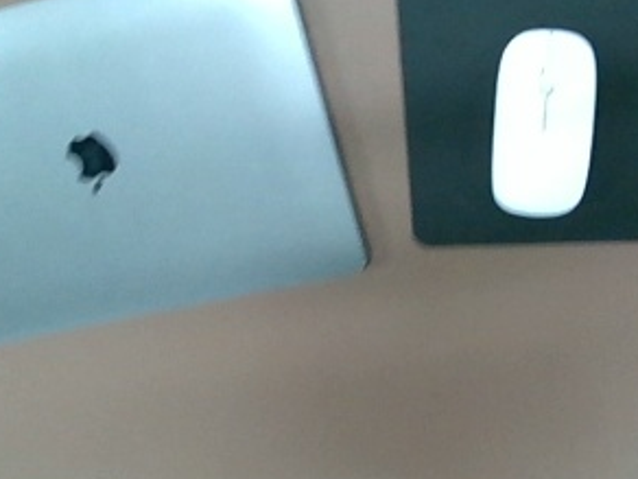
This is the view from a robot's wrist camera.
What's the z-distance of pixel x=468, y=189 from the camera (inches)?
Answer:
The distance between the camera and pixel x=468, y=189 comes out to 20.9 in.
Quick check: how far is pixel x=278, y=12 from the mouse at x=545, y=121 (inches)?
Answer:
Between pixel x=278, y=12 and the mouse at x=545, y=121, the distance is 6.7 in.
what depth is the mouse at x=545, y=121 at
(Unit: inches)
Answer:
In camera coordinates, the mouse at x=545, y=121 has a depth of 19.6 in.
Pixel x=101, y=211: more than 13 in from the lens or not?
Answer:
yep
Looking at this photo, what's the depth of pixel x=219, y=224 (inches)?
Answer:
Measured from the camera, pixel x=219, y=224 is 22.0 in away.
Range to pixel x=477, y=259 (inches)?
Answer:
The camera is separated from pixel x=477, y=259 by 21.5 in.
